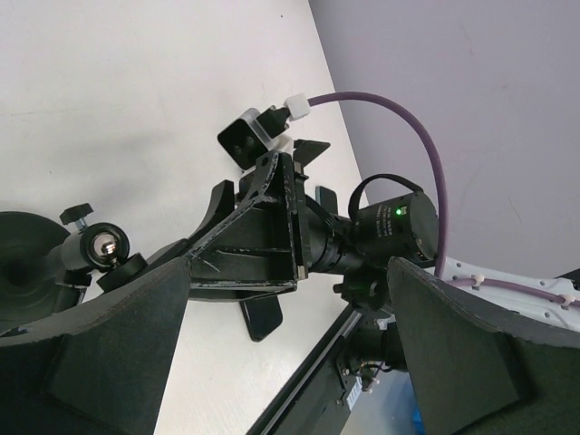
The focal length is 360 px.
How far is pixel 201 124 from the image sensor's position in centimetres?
49.1

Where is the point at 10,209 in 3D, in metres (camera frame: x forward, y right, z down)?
(0.303, -0.243, -0.012)

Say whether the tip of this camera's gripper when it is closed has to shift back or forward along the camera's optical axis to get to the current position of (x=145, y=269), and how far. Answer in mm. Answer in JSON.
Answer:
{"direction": "forward", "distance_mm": 46}

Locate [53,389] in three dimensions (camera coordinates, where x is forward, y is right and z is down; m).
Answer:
(0.064, -0.044, 0.030)

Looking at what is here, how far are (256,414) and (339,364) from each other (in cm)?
22.4

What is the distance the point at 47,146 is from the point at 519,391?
0.40 metres

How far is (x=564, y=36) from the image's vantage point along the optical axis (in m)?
0.63

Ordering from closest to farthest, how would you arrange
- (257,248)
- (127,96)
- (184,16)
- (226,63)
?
(257,248)
(127,96)
(184,16)
(226,63)

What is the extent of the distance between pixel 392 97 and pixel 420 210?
61.5 cm

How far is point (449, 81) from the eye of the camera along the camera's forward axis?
0.75 m

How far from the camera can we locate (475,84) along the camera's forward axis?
72.6 centimetres

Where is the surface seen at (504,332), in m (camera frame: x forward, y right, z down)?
(0.070, 0.042, 0.022)

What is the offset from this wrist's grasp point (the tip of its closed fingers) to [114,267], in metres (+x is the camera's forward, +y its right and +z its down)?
(0.046, -0.096, 0.008)

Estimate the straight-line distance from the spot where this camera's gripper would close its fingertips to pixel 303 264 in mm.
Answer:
90

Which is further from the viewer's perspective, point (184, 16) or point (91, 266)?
point (184, 16)

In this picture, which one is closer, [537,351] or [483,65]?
[537,351]

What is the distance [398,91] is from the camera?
0.81 meters

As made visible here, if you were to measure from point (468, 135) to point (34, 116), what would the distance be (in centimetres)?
76.5

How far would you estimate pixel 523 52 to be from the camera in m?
0.67

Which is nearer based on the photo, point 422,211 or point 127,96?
point 422,211

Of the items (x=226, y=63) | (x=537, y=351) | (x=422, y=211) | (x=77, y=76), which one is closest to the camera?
(x=537, y=351)

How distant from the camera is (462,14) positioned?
69.8 centimetres

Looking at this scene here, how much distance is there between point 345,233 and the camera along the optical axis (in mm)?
305

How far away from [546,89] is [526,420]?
2.632ft

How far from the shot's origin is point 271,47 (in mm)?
652

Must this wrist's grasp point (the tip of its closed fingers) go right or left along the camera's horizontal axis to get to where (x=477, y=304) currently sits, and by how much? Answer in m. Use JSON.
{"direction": "right", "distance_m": 0.050}

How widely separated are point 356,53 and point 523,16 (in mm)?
329
